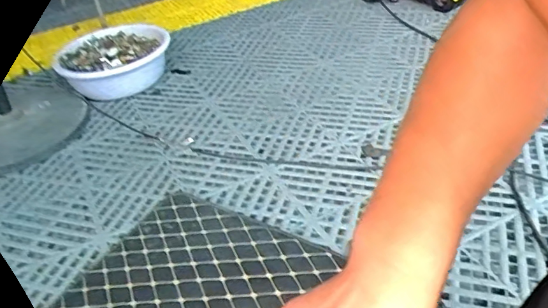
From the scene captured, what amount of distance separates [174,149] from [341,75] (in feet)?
1.926

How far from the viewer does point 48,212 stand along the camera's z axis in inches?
44.59

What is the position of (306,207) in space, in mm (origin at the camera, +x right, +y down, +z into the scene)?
(70, 115, 1049)

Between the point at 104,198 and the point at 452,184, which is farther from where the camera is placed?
the point at 104,198

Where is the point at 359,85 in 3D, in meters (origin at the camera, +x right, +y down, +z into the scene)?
(0.261, -0.208, 1.473)

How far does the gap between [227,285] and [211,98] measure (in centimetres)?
75.9

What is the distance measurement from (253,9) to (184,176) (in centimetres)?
117.8

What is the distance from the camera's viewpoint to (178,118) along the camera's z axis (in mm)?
1435

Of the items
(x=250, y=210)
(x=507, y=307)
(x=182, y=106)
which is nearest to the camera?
(x=507, y=307)

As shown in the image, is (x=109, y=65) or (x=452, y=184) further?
(x=109, y=65)

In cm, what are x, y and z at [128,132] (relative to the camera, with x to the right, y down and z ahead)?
(-41.6, -6.1, 138.4)

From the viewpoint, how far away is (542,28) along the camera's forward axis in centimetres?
32.5

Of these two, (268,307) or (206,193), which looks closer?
(268,307)

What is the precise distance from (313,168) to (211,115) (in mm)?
419

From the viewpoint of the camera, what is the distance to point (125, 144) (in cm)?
133.9

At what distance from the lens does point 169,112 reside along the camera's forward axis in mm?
1471

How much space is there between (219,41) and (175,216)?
991 millimetres

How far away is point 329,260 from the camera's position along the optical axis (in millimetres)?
901

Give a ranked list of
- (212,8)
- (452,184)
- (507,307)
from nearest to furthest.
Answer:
(452,184)
(507,307)
(212,8)

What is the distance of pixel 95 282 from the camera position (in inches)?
36.81

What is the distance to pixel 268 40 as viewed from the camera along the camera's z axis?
1822 millimetres

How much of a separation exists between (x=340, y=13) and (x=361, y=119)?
0.765 m

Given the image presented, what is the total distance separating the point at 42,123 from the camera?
138.0 centimetres
